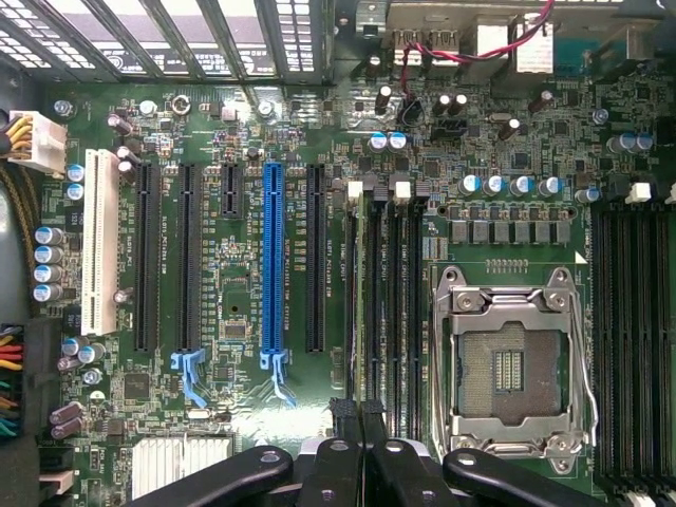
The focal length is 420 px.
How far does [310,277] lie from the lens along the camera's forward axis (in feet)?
0.68

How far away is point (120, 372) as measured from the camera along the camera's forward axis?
204 millimetres

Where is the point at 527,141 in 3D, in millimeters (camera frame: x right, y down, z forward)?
(98, -61, 213)

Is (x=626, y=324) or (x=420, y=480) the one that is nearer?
(x=420, y=480)

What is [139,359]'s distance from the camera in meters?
0.20

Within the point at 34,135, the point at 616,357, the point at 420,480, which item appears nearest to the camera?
the point at 420,480

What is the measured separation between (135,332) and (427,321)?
0.466ft

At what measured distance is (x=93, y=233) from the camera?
0.633 feet

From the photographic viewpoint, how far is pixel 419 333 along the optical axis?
0.677 ft

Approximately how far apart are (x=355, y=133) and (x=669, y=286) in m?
0.18

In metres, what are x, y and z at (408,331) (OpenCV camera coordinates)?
(0.035, 0.036, 0.206)

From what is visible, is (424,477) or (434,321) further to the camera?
(434,321)

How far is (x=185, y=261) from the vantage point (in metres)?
0.20

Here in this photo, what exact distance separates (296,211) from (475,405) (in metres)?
0.13

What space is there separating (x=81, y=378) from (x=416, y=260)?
0.576 ft

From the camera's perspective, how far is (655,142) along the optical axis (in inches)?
8.47

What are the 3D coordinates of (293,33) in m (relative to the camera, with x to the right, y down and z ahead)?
(-0.018, -0.090, 0.165)

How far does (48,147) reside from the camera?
0.19m

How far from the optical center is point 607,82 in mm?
215

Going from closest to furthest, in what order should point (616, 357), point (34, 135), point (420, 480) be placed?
point (420, 480) < point (34, 135) < point (616, 357)

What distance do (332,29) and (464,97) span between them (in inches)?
2.90

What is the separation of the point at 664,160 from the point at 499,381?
0.14 m
